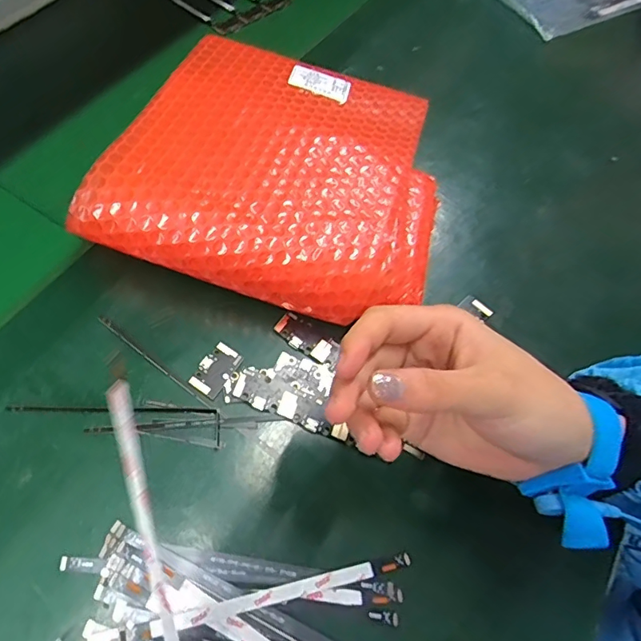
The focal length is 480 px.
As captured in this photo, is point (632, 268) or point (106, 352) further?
point (632, 268)

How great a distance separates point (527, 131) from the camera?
1.617 ft

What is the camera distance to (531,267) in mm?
421

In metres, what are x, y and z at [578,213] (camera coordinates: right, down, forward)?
(0.211, -0.092, 0.452)

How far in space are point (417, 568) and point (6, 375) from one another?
0.904 feet

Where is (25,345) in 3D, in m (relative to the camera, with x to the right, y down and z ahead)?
(-0.198, 0.017, 0.288)

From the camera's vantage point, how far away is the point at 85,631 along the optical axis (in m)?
0.232

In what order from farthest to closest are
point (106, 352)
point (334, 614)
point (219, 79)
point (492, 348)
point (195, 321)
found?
point (219, 79) > point (195, 321) > point (106, 352) > point (334, 614) > point (492, 348)

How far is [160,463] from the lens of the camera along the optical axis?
0.280m

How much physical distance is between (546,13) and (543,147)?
0.190 metres

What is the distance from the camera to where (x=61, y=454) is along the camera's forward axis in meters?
0.268

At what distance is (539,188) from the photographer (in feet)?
1.502

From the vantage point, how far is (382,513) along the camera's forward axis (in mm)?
300

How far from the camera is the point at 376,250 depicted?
0.334 m

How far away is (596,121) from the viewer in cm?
51.1

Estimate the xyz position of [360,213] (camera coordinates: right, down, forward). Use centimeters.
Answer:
(2.3, -7.6, 34.1)

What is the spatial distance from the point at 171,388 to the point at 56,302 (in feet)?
0.343

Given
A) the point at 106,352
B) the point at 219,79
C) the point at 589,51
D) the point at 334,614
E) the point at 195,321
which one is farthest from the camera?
the point at 589,51

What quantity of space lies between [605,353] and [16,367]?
413 mm

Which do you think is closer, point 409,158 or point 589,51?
point 409,158

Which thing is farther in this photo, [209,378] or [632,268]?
[632,268]

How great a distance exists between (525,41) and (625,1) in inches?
4.66

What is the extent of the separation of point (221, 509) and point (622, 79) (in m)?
0.575
